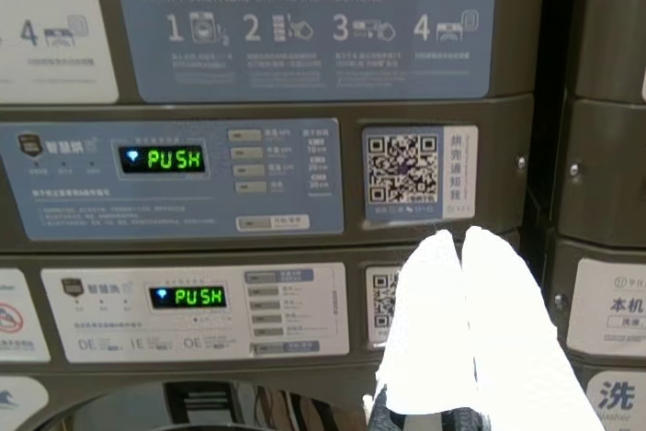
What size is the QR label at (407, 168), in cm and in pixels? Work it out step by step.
True size ≈ 6.4 cm
Endpoints: (367, 169), (438, 168)
Size in pixels = √((438 - 367)² + (169 - 168)²) = 71 px
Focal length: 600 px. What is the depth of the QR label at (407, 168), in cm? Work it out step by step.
Depth = focal length · true size / size in pixels = 600 · 6.4 / 71 = 54.1 cm
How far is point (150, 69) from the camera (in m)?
0.475
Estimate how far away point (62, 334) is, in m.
0.586
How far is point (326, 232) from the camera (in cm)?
55.2
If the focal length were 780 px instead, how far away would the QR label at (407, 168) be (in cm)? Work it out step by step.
Depth = focal length · true size / size in pixels = 780 · 6.4 / 71 = 70.3 cm
